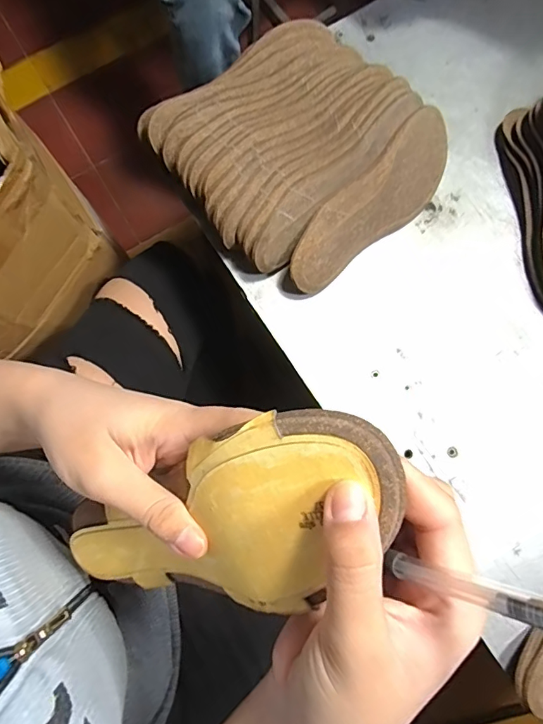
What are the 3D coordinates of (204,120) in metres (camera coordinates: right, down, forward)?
(-0.067, -0.240, 0.472)

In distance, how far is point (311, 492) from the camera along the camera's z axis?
0.188 m

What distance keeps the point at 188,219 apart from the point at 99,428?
2.740 ft

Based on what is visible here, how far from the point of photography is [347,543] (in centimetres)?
16.5

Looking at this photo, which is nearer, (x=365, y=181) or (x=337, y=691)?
(x=337, y=691)

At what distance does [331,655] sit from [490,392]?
383 millimetres

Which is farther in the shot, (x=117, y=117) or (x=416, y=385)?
(x=117, y=117)

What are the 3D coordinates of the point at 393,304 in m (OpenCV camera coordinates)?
(0.129, -0.061, 0.500)

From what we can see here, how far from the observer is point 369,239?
50.0cm

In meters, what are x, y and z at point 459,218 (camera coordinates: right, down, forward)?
(0.206, -0.157, 0.520)

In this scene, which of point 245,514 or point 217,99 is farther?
point 217,99

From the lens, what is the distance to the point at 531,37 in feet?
1.823

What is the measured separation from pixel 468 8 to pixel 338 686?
2.291 ft

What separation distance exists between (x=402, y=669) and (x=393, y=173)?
1.405 feet

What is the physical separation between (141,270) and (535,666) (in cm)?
62.3

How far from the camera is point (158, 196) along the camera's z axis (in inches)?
40.22

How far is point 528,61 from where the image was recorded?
0.548 m

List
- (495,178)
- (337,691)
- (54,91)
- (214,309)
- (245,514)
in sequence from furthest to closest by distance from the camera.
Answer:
(54,91)
(214,309)
(495,178)
(245,514)
(337,691)

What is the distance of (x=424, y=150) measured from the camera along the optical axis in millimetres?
485

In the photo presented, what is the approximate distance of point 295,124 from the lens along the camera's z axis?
0.465 m

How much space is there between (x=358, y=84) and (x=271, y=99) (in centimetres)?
8.6

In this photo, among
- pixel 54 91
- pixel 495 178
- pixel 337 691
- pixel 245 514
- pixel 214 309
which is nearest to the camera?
pixel 337 691

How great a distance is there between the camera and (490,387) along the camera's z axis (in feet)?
1.587
